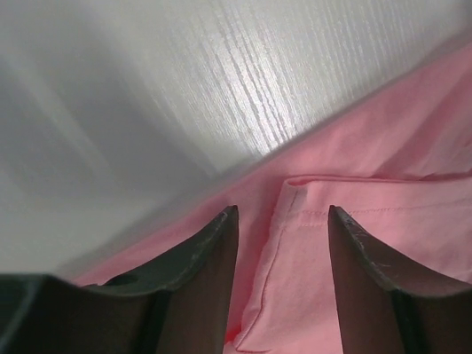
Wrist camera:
How far the fingers are from the pink cloth at pixel (426, 159)? No need to be exact. Don't use digits.

Four inches

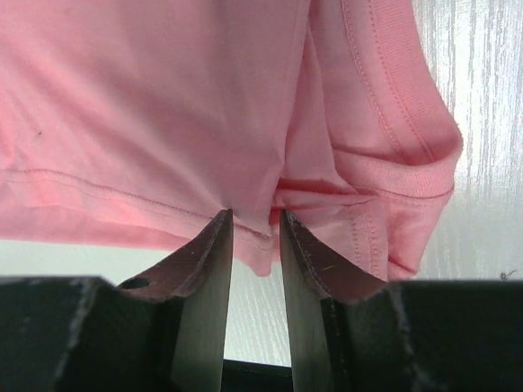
How far the fingers are from the pink cloth at pixel (146, 77)? No need to be exact. Don't use digits.

Three inches

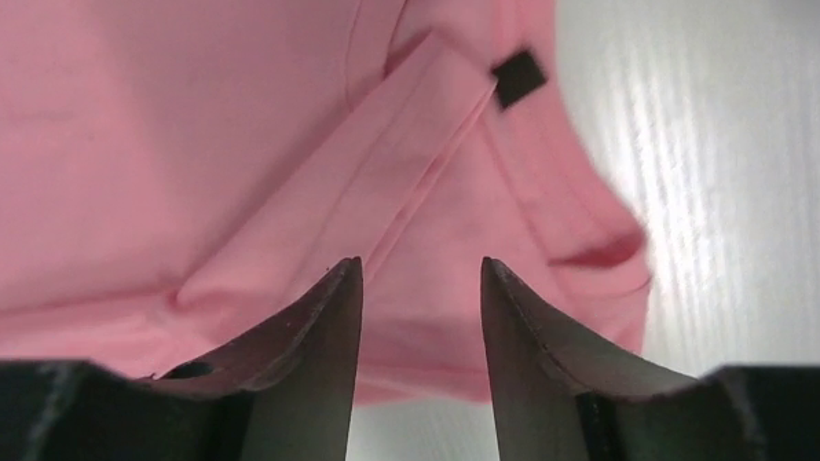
How far the fingers are from the dark label at pixel (519, 77)? No need to be exact. Don't use digits.

Four inches

